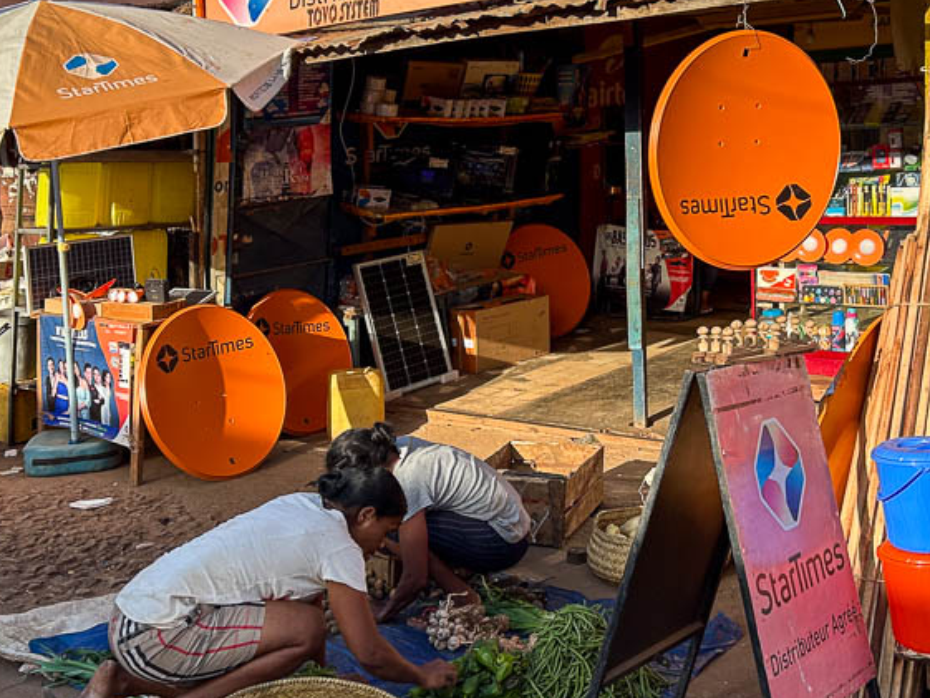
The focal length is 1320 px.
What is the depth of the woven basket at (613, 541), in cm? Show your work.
Endpoints: (626, 506), (601, 580)
True size ~ 36.2 cm
Apparent size = sqrt((626 - 601)**2 + (580 - 506)**2) = 78 px
Distance from the camera = focal length * true size / apparent size = 1320 * 36.2 / 78 = 612.6 cm
